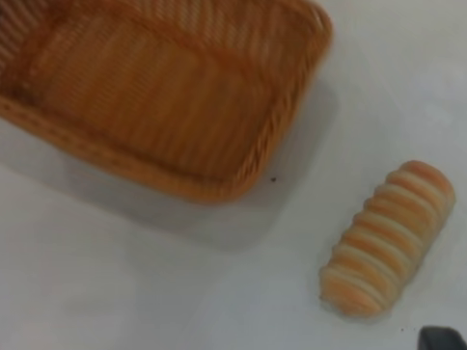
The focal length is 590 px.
Q: Does the width of the bread exceed 0.04 m?
1: No
2: Yes
A: 2
Q: Compute the depth of the bread in camera coordinates.
1: 0.30 m
2: 0.68 m
3: 0.45 m
4: 0.20 m
A: 3
Q: Compute the norm of the vector from the bread @ column 387, row 238 to the basket @ column 279, row 132.
1: 0.26 m
2: 0.12 m
3: 0.02 m
4: 0.05 m
A: 2
Q: What's the distance from my viewpoint to the basket?
1: 0.46 m
2: 0.92 m
A: 1
Q: Before I go further, how long is the bread?
1: 0.26 m
2: 0.14 m
3: 0.46 m
A: 2
